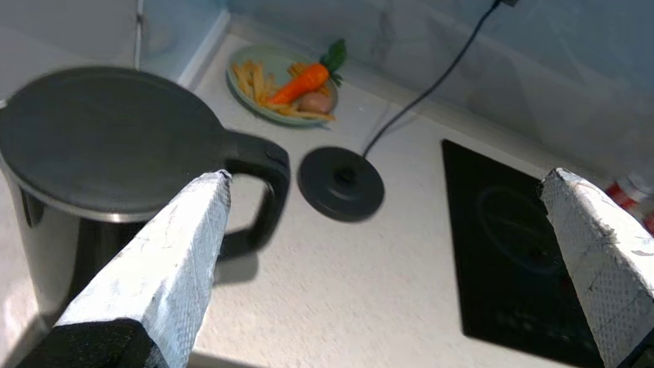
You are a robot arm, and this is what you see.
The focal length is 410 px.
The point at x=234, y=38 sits 30.6 inches from the camera.
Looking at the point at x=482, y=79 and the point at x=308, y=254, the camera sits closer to the point at x=308, y=254.
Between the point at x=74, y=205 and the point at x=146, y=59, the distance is 9.5 inches.
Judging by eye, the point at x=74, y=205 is 8.9 inches from the camera.
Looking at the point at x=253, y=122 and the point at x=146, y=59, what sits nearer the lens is the point at x=146, y=59.
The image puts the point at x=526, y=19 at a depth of 28.8 inches.
